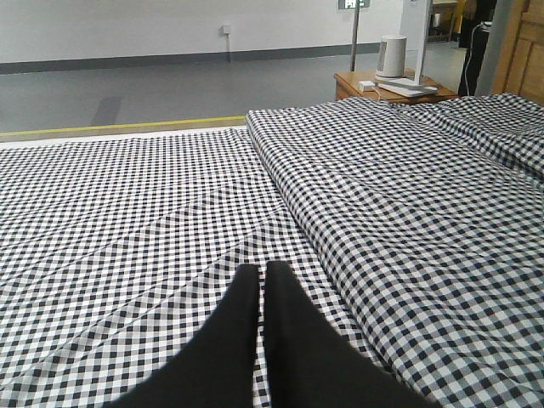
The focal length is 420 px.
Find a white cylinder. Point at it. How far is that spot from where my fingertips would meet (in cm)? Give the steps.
Where the fingertips would meet: at (265, 290), depth ≈ 12.0 cm
White cylinder: at (392, 57), depth ≈ 194.4 cm
Forward = object depth − fingertip depth = 194.4 − 12.0 = 182.4 cm
Right of the fingertips ≈ 58.6 cm
Down from the fingertips ≈ -61.6 cm
Straight-line distance = √(forward² + right² + down²) = √(182.4² + 58.6² + (-61.6)²) = 201.2 cm
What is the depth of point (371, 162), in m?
1.03
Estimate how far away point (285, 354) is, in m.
0.08
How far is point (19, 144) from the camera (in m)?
1.39
